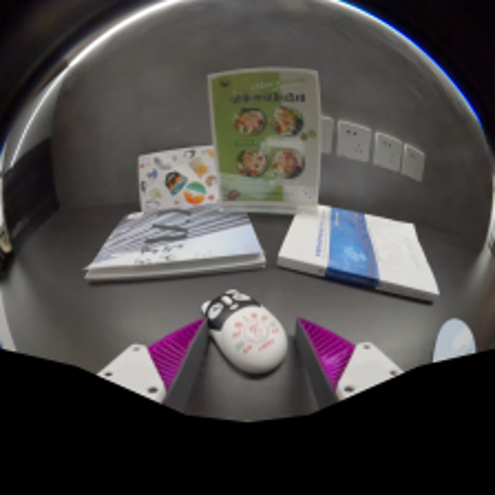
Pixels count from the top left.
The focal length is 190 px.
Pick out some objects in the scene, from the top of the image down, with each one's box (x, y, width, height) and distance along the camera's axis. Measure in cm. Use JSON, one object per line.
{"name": "green menu sign", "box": [208, 69, 112, 143], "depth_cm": 30.8}
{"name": "white wall socket", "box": [320, 117, 14, 38], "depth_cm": 34.6}
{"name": "white wall socket", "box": [338, 122, 33, 39], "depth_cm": 35.1}
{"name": "white wall socket", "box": [373, 133, 29, 39], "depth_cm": 34.5}
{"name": "white card with stickers", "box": [137, 146, 82, 66], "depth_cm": 42.4}
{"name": "white and blue book", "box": [278, 206, 162, 95], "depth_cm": 29.0}
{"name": "white magazine", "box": [86, 206, 179, 75], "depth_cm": 31.5}
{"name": "white computer mouse", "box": [201, 289, 86, 84], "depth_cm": 14.5}
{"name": "white wall socket", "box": [97, 345, 69, 57], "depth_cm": 7.0}

